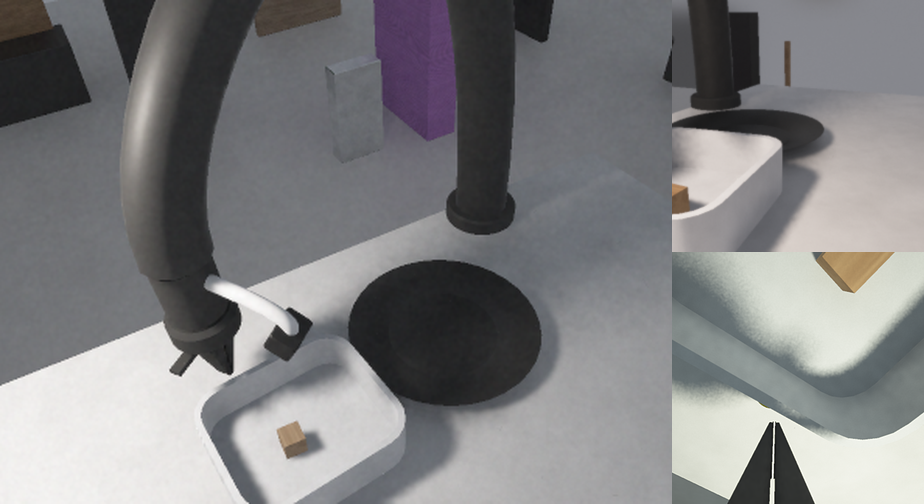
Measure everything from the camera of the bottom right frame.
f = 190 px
Approach-axis distance from fingertips to the block at pixel (855, 257), please. (Unit: cm) Digits only. 0.9
L/R offset to the block at pixel (855, 257) from the tips (cm)? Digits only. Count right as positive. +3.5
in gripper frame, up/down to the block at pixel (855, 257) (cm)? Digits only. Count up as positive. +9.2
